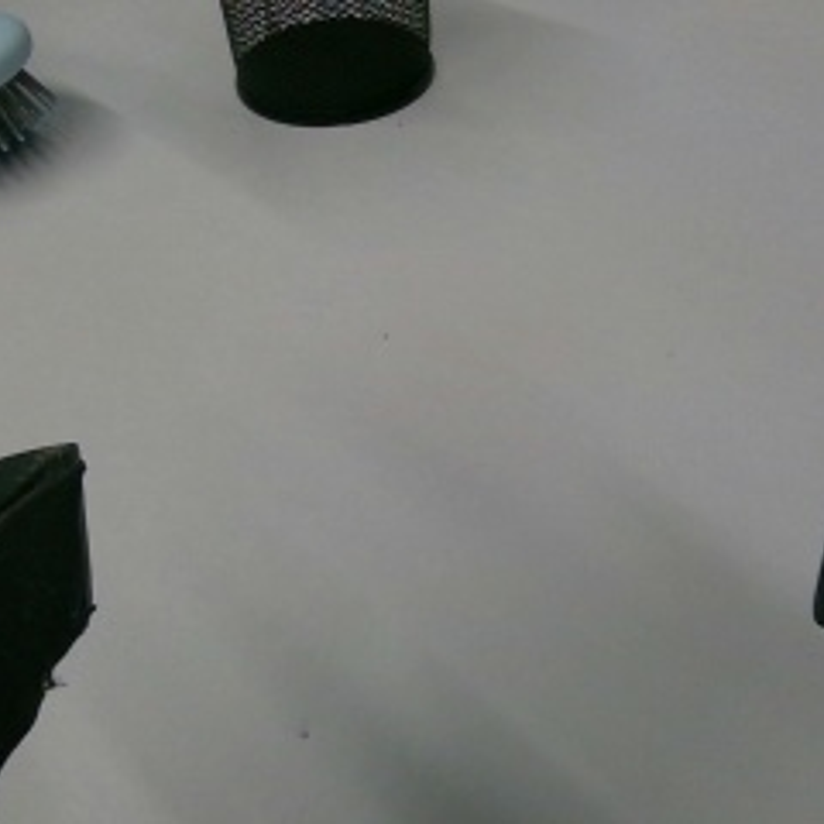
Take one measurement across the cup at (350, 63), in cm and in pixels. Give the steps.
True size: about 7.9 cm
Edges: (235, 63), (434, 63)
Size in the image = 434 - 235 = 199 px
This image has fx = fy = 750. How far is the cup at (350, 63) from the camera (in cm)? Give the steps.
Distance = focal length * true size / size in the image = 750 * 7.9 / 199 = 29.8 cm
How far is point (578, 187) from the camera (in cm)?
25.0
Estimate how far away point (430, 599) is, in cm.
16.3
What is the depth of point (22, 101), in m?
0.291
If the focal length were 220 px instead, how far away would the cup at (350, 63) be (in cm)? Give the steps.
Distance = focal length * true size / size in the image = 220 * 7.9 / 199 = 8.7 cm
